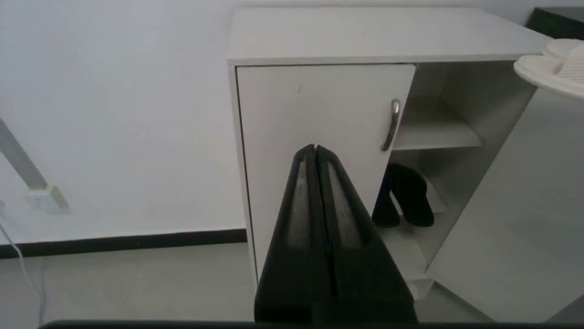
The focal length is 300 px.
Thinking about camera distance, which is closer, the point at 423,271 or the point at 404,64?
the point at 404,64

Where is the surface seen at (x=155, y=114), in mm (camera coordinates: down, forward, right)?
(-122, 683, -309)

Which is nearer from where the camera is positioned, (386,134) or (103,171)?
(386,134)

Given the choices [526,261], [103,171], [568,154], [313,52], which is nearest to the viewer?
[313,52]

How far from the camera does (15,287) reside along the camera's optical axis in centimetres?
88.6

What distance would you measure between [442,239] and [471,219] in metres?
0.124

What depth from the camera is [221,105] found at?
68.5cm

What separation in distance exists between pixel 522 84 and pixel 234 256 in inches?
33.60

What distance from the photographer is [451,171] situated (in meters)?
0.698

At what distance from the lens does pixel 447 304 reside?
2.918 feet

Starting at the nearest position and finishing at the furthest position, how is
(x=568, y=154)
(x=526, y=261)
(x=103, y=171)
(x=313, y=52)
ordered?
(x=313, y=52), (x=568, y=154), (x=526, y=261), (x=103, y=171)

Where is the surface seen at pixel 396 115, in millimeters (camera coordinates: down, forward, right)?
(-71, 406, 145)

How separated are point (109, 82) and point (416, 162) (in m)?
0.792

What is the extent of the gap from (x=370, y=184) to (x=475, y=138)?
27.4cm

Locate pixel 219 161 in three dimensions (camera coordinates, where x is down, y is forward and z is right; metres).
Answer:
(-0.017, 0.785, -0.186)

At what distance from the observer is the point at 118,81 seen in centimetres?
62.8

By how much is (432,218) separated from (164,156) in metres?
0.669

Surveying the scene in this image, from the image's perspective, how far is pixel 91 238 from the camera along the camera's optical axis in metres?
0.919

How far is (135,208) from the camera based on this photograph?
0.861m

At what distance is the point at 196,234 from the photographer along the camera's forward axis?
0.951 metres

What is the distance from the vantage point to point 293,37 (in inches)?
15.79

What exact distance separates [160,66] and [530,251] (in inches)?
33.00

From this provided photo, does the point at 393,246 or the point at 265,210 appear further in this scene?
the point at 393,246
